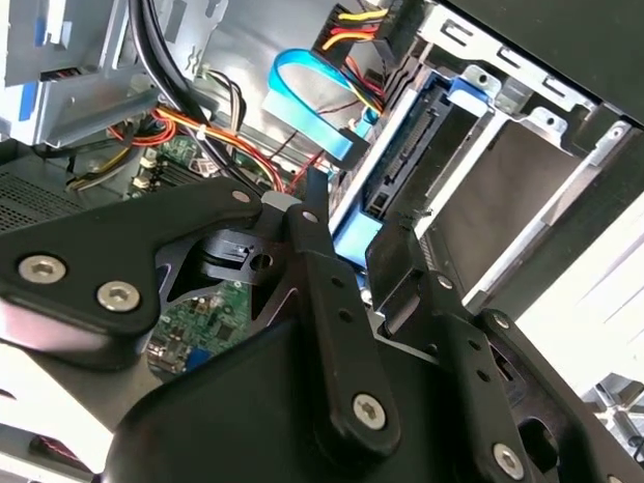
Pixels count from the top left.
- Estimate how far from the lens the spot at [486, 423] is. A rough figure will do. Answer in a sentence.
- I'd estimate 72 millimeters.
- Could you tell me how far apart the spot at [432, 55] and the spot at [424, 264] really are? A rough figure will do. Tell me briefly.
- Roughly 119 millimeters in a straight line.
- Given the spot at [424, 264] and the spot at [245, 385], return the one closer to the camera. Answer in a sentence.
- The spot at [245, 385] is closest.
- How far away from the viewer does the spot at [137, 88] sit? A rough figure will do. Tell me briefly.
- About 282 millimeters.
- How far does the spot at [486, 423] sit from the spot at [78, 319]? A rough figure will do. Tell me briefly.
- Somewhere around 69 millimeters.
- Can you tell how far the spot at [432, 55] is from the camera? A rough figure will do. Tell me briefly.
- Maybe 194 millimeters.
